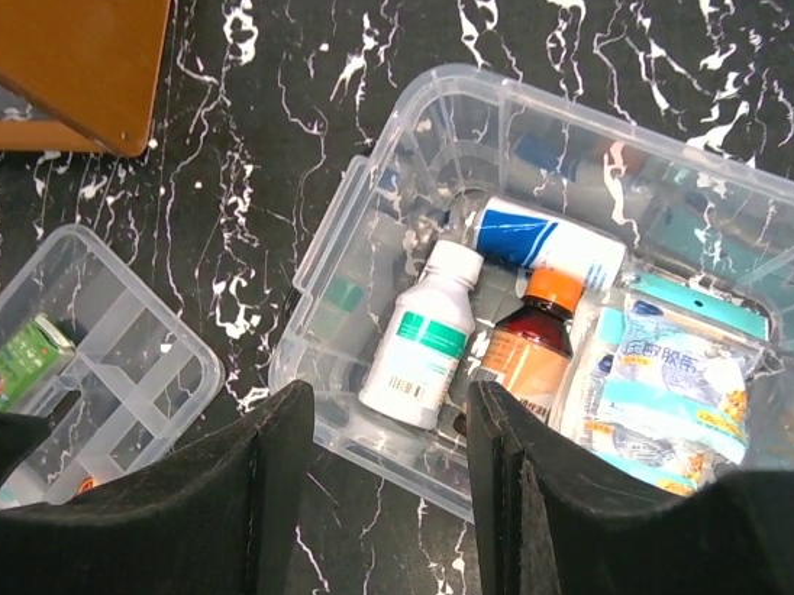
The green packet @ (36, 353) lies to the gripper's left.
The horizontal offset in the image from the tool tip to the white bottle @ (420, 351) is 1.0 centimetres to the right.
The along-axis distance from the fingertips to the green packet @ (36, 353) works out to 13.7 centimetres.
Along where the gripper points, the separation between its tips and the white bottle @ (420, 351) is 9.7 centimetres.
